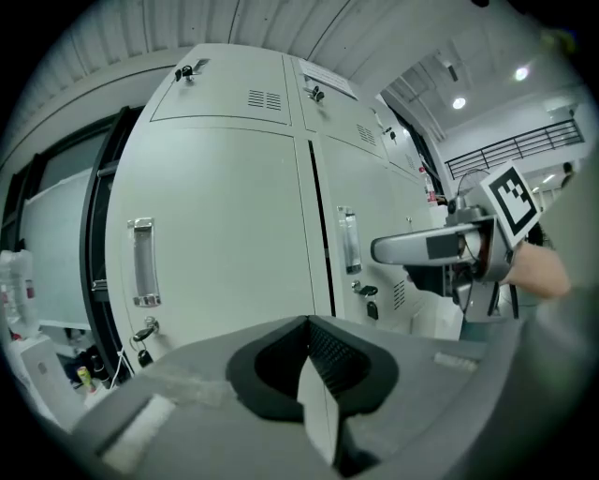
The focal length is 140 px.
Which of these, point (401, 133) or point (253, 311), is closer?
point (253, 311)

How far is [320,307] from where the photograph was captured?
0.672ft

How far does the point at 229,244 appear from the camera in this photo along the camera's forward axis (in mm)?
162

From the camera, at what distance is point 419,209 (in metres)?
0.418

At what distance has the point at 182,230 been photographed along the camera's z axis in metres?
0.138

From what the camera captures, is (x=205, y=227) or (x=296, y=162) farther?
(x=296, y=162)

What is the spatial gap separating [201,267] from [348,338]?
165 millimetres

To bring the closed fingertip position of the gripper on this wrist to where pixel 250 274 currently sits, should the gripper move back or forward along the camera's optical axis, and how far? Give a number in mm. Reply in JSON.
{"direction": "forward", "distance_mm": 59}

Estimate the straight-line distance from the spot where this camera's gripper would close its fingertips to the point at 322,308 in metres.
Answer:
0.109

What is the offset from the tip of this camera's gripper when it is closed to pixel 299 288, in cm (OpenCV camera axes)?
(-1.4, 0.9, 8.4)

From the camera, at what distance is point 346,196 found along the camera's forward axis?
0.253 m

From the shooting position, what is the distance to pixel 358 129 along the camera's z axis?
0.315m

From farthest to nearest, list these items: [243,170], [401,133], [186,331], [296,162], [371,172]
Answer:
1. [401,133]
2. [371,172]
3. [296,162]
4. [243,170]
5. [186,331]

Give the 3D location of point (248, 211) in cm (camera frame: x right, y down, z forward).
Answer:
(-7.2, -4.2, 17.6)

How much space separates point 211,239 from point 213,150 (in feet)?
0.426

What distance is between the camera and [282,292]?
0.183 metres

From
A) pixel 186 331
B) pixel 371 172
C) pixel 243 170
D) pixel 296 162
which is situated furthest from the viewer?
pixel 371 172

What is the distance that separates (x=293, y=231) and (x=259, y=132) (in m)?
0.176

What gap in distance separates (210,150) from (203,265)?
6.31 inches

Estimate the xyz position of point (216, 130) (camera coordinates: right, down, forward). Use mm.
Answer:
(-133, -174, 163)

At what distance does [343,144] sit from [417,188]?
1.288 feet

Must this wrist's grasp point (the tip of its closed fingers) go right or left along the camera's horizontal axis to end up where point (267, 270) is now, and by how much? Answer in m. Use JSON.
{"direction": "left", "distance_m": 0.054}

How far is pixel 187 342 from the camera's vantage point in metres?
0.122

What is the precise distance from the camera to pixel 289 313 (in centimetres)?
18.4

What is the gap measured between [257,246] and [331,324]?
0.420ft

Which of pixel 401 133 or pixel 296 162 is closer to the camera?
pixel 296 162

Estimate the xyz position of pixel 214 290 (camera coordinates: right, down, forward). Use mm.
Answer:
(-105, 55, 148)
